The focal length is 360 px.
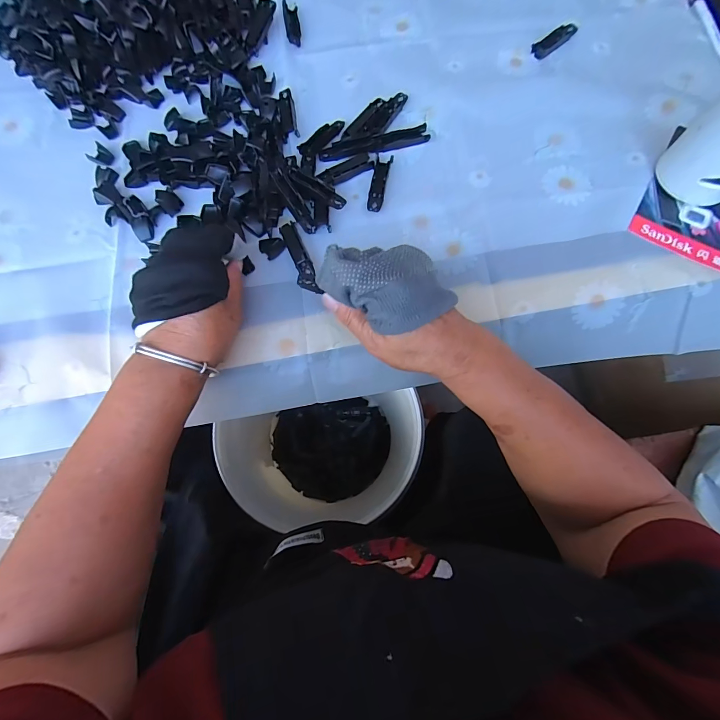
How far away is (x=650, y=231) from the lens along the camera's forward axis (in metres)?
0.349

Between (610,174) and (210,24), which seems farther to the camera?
(210,24)

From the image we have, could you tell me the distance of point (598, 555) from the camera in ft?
0.874

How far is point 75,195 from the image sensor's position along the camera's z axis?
0.374 m

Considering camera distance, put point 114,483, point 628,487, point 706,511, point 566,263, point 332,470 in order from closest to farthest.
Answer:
point 114,483
point 628,487
point 566,263
point 706,511
point 332,470

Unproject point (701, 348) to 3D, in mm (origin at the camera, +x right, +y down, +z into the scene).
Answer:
(334, -12, 355)

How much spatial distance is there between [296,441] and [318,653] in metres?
0.604

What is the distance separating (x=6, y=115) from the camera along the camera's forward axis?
16.24 inches

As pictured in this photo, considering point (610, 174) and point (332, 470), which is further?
point (332, 470)

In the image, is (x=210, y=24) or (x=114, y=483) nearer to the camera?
(x=114, y=483)

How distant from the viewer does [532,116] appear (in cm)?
38.4

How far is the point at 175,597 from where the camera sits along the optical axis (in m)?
0.341

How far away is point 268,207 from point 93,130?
0.765 feet

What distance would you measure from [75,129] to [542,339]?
54.2 centimetres

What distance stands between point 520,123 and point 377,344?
0.302 metres

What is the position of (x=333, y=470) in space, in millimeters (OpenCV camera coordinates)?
(-55, 228, 750)

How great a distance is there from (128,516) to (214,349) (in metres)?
0.127

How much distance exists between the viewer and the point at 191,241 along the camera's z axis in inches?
10.90

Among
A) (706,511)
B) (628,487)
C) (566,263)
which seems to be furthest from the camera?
(706,511)

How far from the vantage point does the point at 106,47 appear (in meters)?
0.409

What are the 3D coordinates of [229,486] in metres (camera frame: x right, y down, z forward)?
(-0.174, 0.169, 0.487)

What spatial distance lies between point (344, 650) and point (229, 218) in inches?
13.78

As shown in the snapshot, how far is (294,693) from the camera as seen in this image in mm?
162
